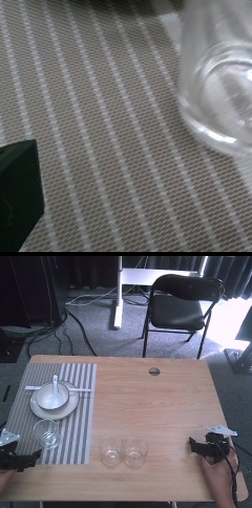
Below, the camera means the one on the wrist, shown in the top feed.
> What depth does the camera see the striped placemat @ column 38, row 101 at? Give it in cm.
16.4 cm.
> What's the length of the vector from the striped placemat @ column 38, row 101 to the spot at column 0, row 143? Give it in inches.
1.1 in.
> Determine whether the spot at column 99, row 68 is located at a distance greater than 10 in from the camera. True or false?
False.
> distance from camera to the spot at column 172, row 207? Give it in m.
0.134 m.
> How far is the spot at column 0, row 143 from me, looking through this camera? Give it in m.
0.154 m.
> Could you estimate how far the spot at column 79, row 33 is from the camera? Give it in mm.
185 mm.
